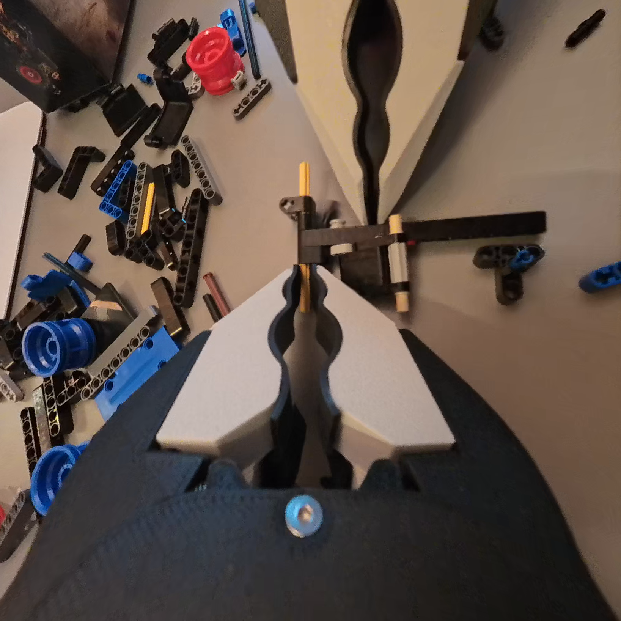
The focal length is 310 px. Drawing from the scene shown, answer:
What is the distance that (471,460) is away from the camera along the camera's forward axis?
0.06 meters

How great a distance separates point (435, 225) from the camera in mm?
132

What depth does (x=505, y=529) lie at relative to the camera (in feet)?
0.17

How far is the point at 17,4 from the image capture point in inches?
6.97

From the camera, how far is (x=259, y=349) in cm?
8.8

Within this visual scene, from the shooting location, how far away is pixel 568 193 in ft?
0.42

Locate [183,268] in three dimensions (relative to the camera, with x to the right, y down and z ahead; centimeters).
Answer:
(-7.2, -2.4, 17.0)

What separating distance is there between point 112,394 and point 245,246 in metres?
0.11

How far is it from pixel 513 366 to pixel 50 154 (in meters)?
0.35

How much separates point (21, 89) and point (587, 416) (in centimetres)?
39.5

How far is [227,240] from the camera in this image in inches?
6.84

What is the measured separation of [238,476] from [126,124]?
0.863ft

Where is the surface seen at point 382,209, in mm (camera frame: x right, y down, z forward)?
(32, -45, 136)

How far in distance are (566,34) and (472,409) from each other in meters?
0.18

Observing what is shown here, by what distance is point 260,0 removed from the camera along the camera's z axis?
10.3 centimetres

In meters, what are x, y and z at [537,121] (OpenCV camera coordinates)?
(0.101, -0.085, 0.136)

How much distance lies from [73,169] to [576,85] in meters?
0.30

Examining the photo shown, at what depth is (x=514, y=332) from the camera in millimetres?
123
